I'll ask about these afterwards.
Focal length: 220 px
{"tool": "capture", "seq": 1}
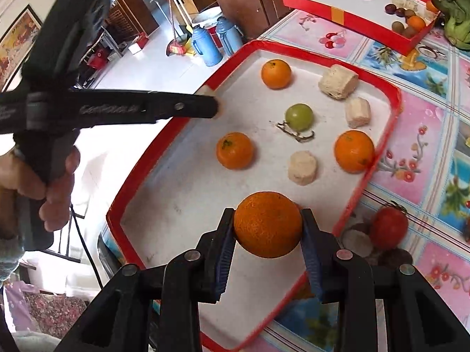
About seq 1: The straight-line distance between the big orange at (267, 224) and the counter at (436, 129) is 215 mm.
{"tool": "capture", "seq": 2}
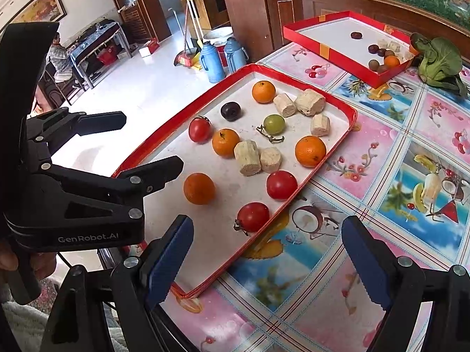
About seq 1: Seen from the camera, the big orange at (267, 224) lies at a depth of 99 mm.
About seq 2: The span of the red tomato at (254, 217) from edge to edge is 28 mm.
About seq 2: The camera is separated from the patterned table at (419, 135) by 260 mm.
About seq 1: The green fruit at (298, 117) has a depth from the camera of 200 mm.
